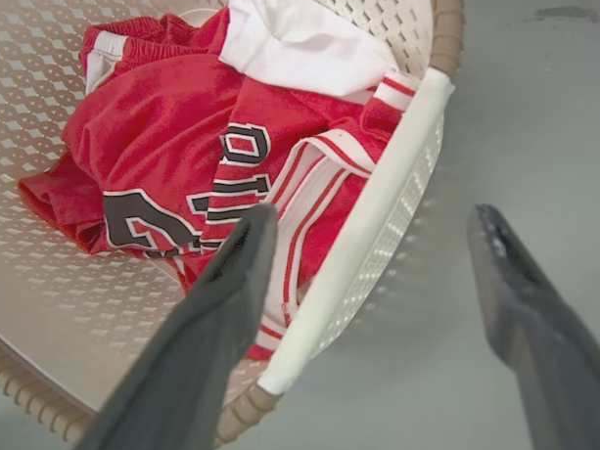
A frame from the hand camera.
What's the depth to the spot at pixel x=189, y=401 (meters)? 0.073 meters
depth from camera for the spot at pixel x=143, y=381
Use meters. 0.073 meters
The spot at pixel x=397, y=151: less than 0.42 meters from camera? yes
What distance is the spot at pixel x=398, y=296 from the camera at (meters)? 0.310 meters
